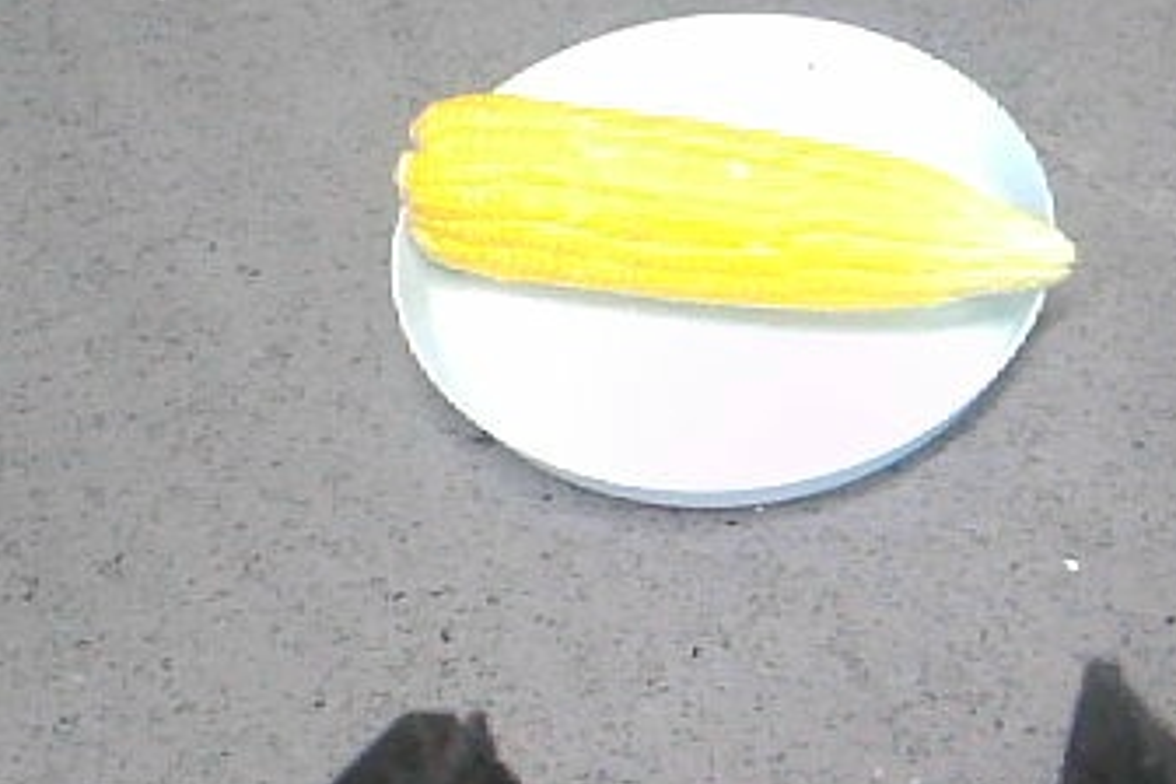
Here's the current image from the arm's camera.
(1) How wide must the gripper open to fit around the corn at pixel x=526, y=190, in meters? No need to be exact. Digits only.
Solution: 0.05
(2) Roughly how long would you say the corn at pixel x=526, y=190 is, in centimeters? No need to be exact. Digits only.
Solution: 18
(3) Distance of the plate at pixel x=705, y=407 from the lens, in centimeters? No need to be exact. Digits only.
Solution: 46
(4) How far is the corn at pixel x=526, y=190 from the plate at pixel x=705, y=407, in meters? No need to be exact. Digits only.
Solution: 0.07
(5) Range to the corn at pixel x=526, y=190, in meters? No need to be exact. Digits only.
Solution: 0.45
